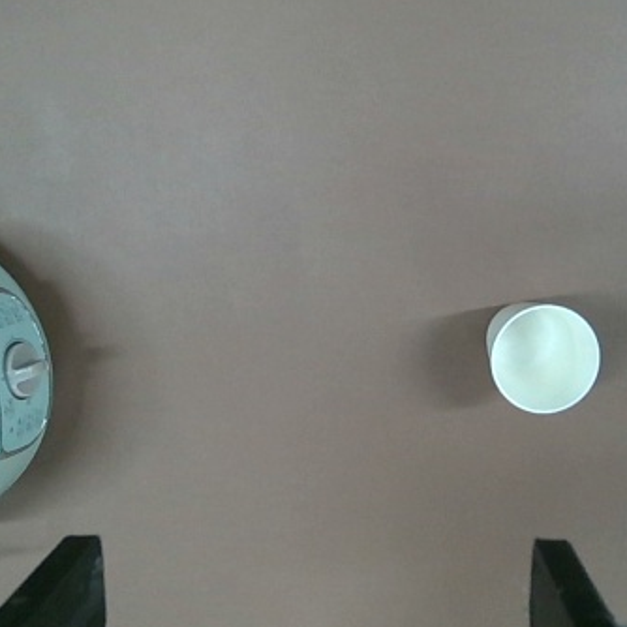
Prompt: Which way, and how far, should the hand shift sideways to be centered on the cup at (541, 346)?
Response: Right 0.152 m.

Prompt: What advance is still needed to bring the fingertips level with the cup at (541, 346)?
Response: 0.417 m.

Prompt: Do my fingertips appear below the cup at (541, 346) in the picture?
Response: Yes.

